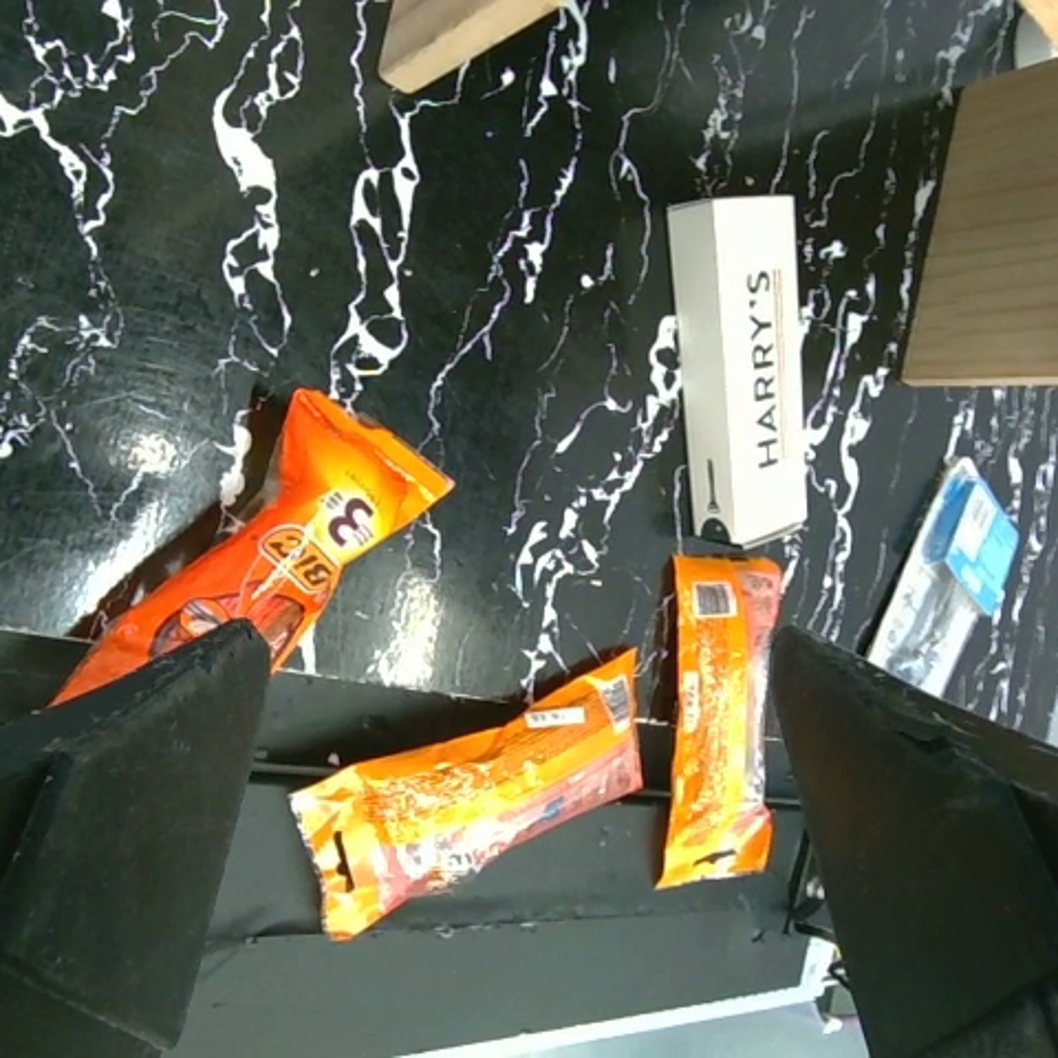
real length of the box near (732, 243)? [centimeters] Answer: Estimated 16.5 cm.
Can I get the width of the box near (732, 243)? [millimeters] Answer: Best guess: 60 mm.
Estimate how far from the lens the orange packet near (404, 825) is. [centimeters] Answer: Depth: 35.0 cm.
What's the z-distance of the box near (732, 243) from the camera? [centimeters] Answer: It's about 39.9 cm away.
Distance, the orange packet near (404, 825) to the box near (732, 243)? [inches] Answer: Around 11.7 in, point to point.
